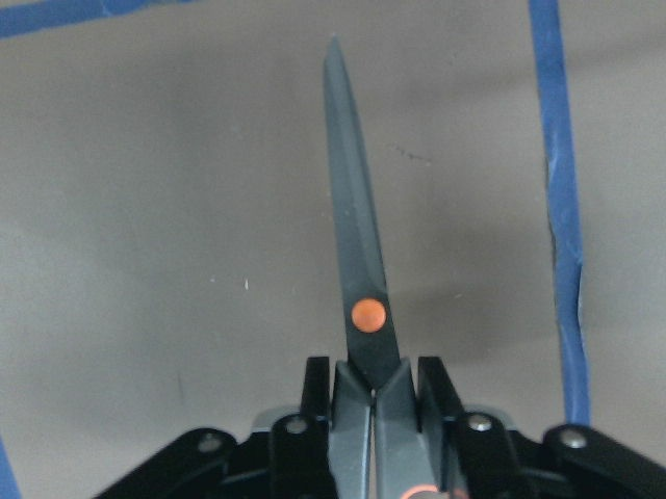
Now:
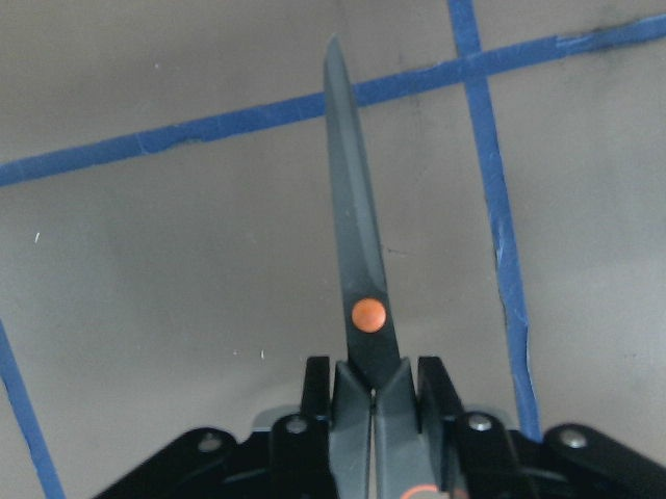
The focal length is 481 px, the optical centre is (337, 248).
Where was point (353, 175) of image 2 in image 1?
moved
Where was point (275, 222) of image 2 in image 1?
[267, 113]
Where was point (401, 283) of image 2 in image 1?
[423, 199]
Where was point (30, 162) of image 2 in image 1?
out of view
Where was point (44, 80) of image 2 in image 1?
out of view
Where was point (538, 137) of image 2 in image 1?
[611, 14]
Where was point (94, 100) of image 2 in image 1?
out of view
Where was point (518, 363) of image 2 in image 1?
[567, 311]
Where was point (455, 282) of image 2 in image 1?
[492, 201]
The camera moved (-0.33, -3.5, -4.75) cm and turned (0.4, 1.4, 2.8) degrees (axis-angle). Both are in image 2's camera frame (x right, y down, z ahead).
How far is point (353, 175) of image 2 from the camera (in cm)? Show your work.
Same point in image 1: it moved, so can't triangulate
Depth ≈ 14.3 cm
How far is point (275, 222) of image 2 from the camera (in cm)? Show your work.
Same point in image 1: (267, 113)
Lens distortion: small
Without the rotation = (267, 113) rotated by (-0.4, -1.4, -2.8) degrees = (249, 120)
Disparity in y = 120 - 222 = -102 px
Pixels from centre = 120 - 248 = -128 px
Depth = (focal length * move down - pixels from centre * move ahead) / disparity = (481 * (-3.5) - (-128) * (-4.75)) / (-102) = (-1683.5 - 608) / (-102) = -2291.5 / (-102) = 22.5 cm
